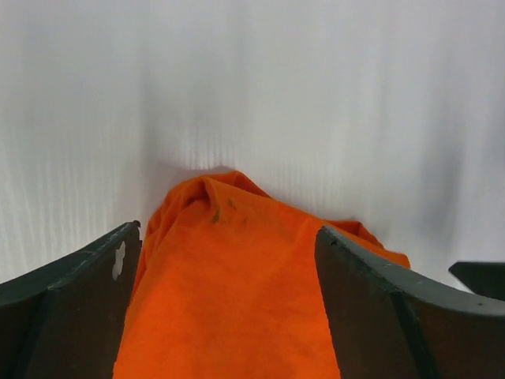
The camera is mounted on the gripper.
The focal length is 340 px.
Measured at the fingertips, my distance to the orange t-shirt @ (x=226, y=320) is 13.5 cm.
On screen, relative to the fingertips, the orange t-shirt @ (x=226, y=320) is lower.
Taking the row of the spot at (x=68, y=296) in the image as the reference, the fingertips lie above it.
